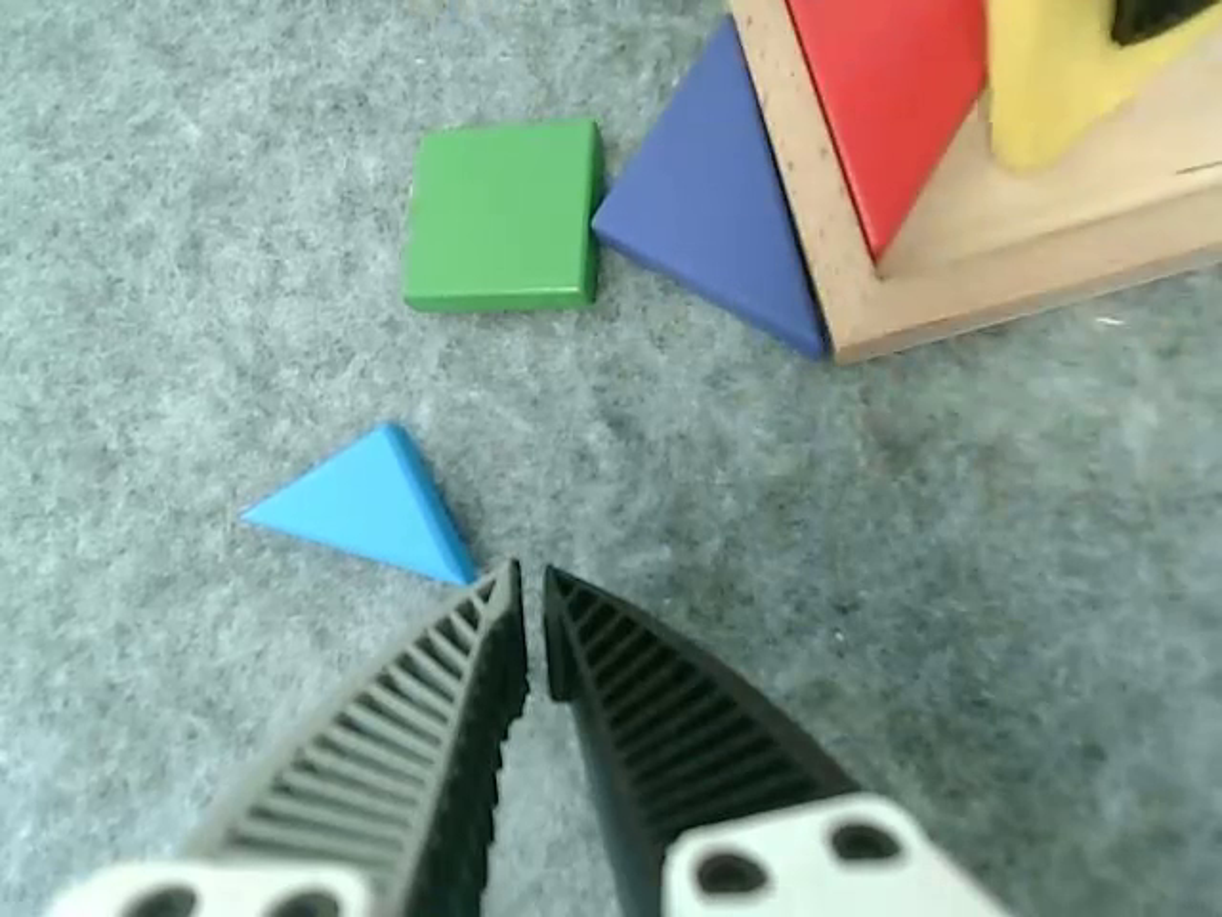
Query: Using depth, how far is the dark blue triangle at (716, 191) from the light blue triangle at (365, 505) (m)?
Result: 0.086 m.
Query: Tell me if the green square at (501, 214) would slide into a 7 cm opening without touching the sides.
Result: Yes.
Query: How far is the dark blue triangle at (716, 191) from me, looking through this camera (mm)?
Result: 155 mm.
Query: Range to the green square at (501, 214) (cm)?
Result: 16.2 cm.
